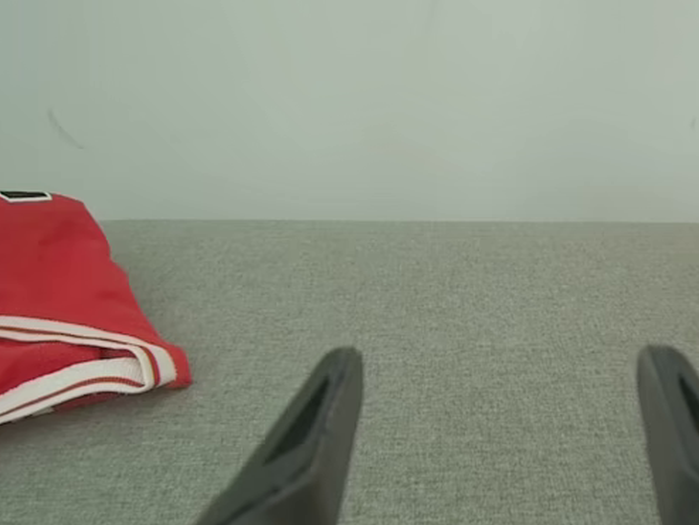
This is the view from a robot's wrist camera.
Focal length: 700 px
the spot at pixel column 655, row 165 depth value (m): 0.569
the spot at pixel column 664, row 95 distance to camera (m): 0.547
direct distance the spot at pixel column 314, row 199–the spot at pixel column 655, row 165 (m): 0.292
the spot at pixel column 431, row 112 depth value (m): 0.570
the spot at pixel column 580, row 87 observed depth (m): 0.550
